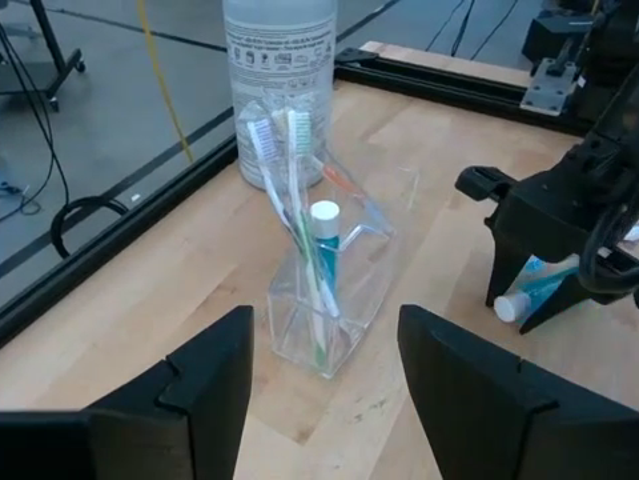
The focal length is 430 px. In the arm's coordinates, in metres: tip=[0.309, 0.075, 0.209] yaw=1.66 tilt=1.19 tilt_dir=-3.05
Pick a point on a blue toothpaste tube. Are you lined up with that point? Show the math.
Blue toothpaste tube: pixel (515, 306)
Going straight down, the gripper lands: below the image
Gap right in the image: about 0.173 m
Gap up in the image: about 0.154 m
Image right, in the arm's axes = (cos(yaw), sin(yaw)) = (cos(1.66), sin(1.66)) = (-0.089, 0.996)
Image up, in the arm's axes = (-sin(yaw), cos(yaw)) = (-0.996, -0.089)
Move = gap right * image right + gap up * image up = 0.173 * (-0.089, 0.996) + 0.154 * (-0.996, -0.089) = (-0.169, 0.159) m
Target = tip + move = (0.309, 0.075) + (-0.169, 0.159) = (0.140, 0.234) m
Length of the move = sqrt((-0.169)^2 + 0.159^2) = 0.232 m
Lined up (within 0.02 m)? 0.232 >= 0.02, so no
